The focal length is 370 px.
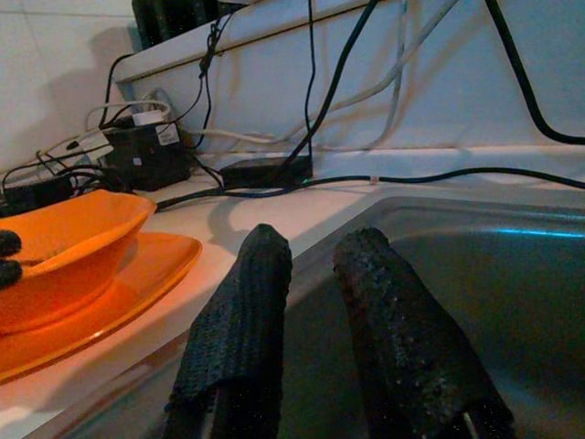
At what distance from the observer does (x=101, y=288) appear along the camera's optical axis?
0.258 m

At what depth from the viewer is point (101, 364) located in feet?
0.669

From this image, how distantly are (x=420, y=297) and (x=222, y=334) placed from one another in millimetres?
37

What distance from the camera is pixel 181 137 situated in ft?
2.096

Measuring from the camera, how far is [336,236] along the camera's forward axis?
0.315 m

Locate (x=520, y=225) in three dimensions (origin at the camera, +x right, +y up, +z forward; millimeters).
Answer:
(172, -8, 275)

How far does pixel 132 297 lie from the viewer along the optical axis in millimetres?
262

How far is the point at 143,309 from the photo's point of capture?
24.7cm

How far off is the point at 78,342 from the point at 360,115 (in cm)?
34.7

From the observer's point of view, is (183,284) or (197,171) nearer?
(183,284)

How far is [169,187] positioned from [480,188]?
459mm

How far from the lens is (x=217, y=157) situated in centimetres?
61.1

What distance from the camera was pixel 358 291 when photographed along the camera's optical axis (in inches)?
3.05

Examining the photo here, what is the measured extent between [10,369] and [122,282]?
0.098 m

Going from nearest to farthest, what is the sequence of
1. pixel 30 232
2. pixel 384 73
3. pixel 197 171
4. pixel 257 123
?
pixel 30 232
pixel 384 73
pixel 257 123
pixel 197 171

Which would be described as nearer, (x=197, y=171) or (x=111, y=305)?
(x=111, y=305)

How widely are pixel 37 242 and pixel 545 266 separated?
0.413m

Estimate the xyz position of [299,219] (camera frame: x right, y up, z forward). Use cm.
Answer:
(0.7, -0.4, 37.0)

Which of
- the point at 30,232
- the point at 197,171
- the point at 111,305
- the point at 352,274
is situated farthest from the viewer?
the point at 197,171

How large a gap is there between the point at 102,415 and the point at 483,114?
368 millimetres

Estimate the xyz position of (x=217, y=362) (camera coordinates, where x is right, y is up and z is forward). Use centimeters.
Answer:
(-1.2, -2.4, 5.9)

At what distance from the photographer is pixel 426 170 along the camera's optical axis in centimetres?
38.9

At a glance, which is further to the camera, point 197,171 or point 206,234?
point 197,171
